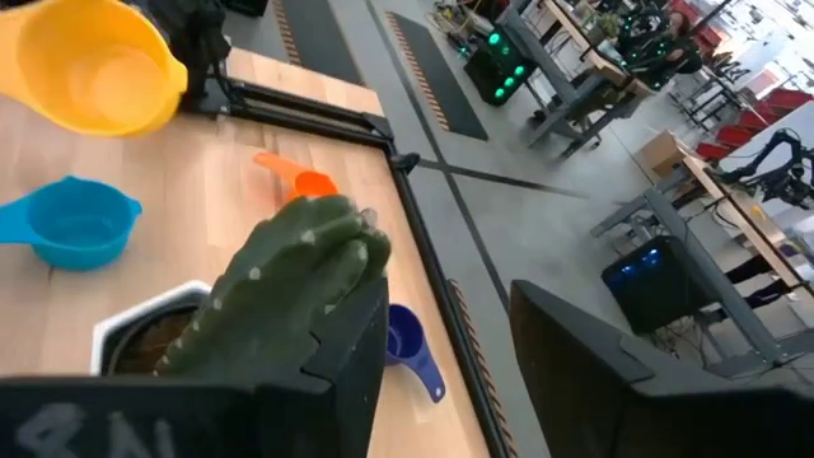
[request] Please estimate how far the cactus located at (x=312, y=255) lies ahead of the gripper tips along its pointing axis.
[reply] About 2.1 in
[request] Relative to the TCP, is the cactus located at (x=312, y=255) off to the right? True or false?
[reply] False
